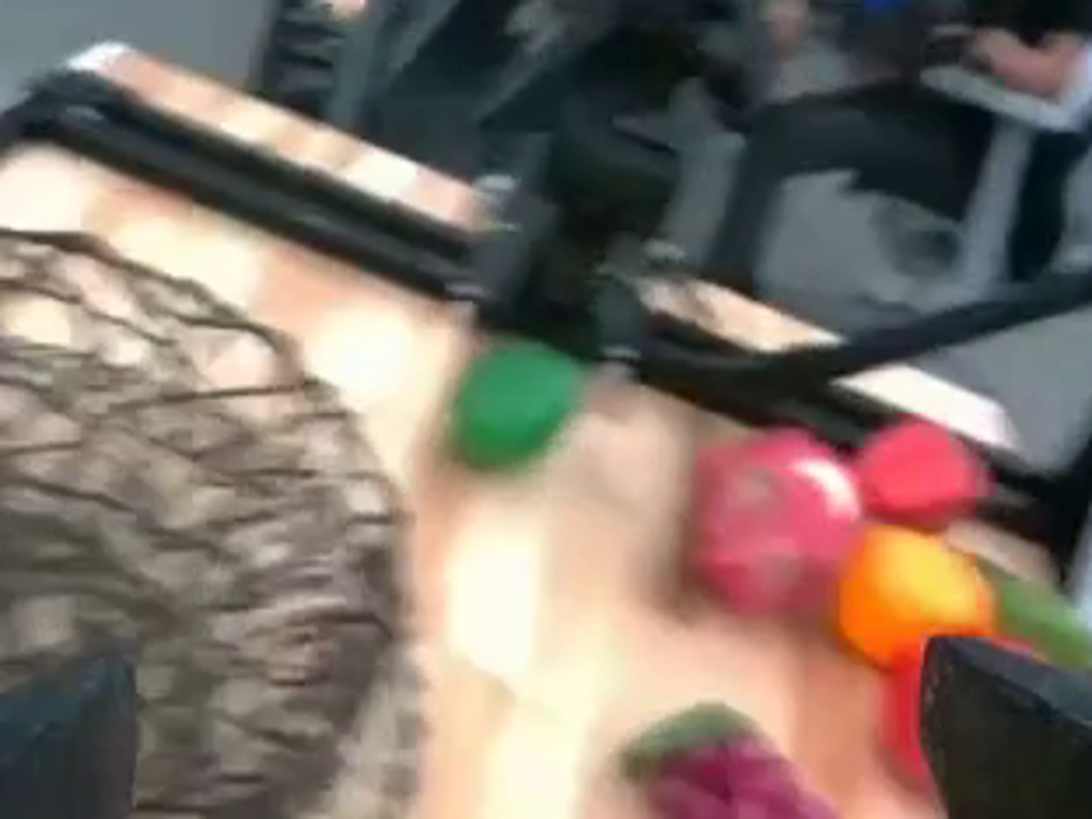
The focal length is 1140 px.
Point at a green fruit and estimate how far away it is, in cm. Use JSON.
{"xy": [512, 411], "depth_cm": 60.4}
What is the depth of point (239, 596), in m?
0.461
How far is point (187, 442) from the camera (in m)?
0.545
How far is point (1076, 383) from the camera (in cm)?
296.1
